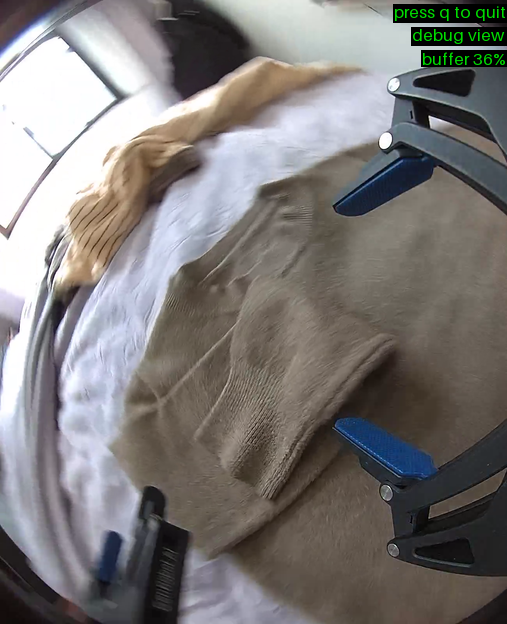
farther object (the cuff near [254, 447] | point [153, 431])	point [153, 431]
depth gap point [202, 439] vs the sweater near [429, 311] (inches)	1
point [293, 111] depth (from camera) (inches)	12
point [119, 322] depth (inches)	10
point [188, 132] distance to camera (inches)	13
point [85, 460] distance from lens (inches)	8
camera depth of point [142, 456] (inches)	6
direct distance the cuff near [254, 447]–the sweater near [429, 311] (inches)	5
